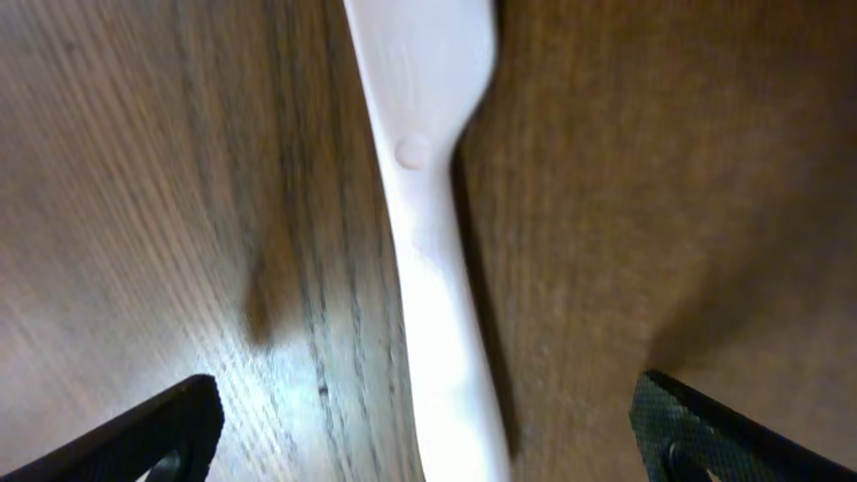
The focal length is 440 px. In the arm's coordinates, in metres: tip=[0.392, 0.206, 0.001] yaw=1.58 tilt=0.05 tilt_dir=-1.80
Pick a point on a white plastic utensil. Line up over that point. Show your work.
White plastic utensil: pixel (435, 268)
Going straight down, the gripper lands at: (428, 373)
Offset right in the picture ~ 0.001 m
Offset up in the picture ~ 0.027 m
Picture right, in the arm's axes = (cos(yaw), sin(yaw)) = (cos(1.58), sin(1.58)) = (-0.009, 1.000)
Picture up, in the arm's axes = (-sin(yaw), cos(yaw)) = (-1.000, -0.009)
Move = offset right * picture right + offset up * picture up = 0.001 * (-0.009, 1.000) + 0.027 * (-1.000, -0.009) = (-0.027, 0.001) m
New position = tip + move = (0.392, 0.206) + (-0.027, 0.001) = (0.365, 0.207) m
Length of the move = sqrt((-0.027)**2 + 0.001**2) = 0.027 m
Already lined up (within 0.02 m)? 0.027 >= 0.02, so no
